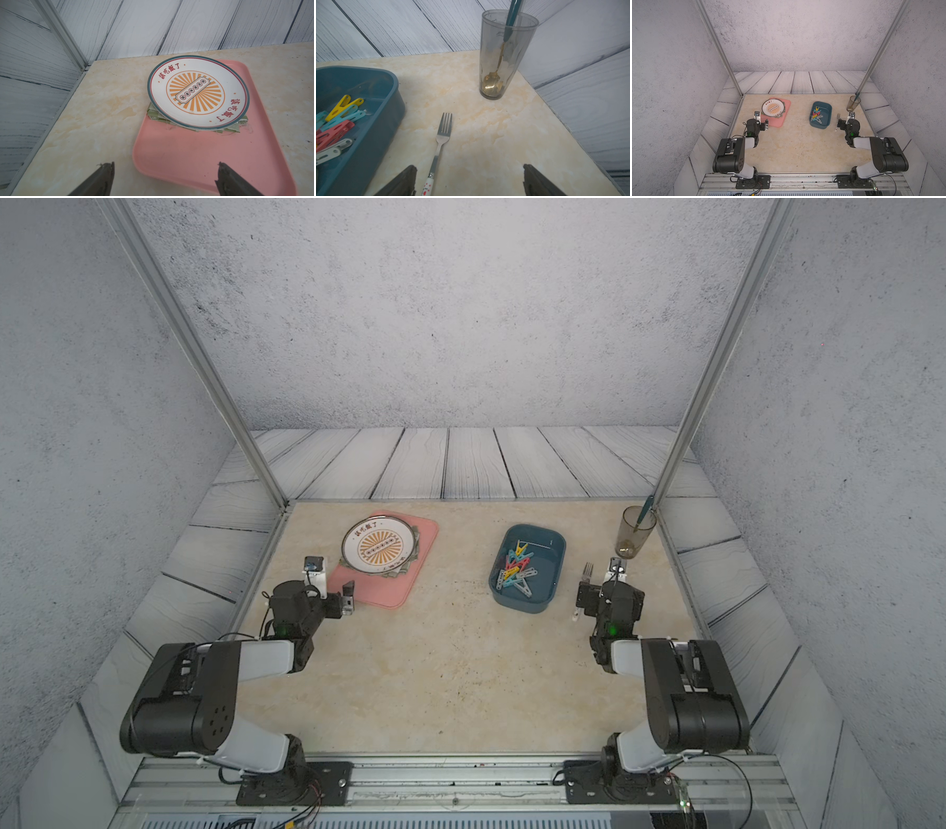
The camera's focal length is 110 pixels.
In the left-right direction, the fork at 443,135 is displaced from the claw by 4.9 centimeters left.
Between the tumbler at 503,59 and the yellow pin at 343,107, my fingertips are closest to the tumbler.
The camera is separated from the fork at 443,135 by 18.9 centimeters.
